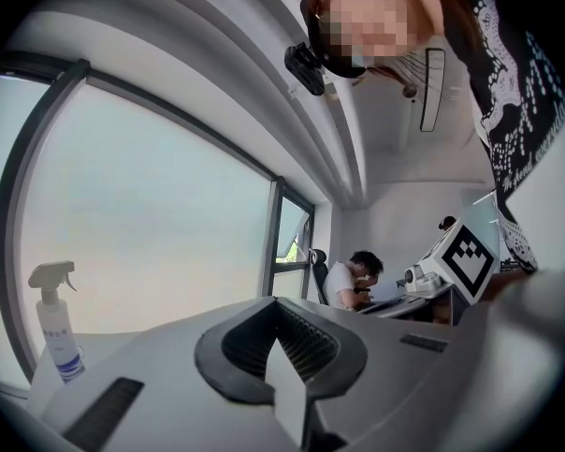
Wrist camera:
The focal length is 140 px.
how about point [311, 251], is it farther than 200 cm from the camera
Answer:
nope
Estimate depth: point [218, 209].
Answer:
87.9 cm
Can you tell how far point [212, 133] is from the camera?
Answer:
78.5 cm
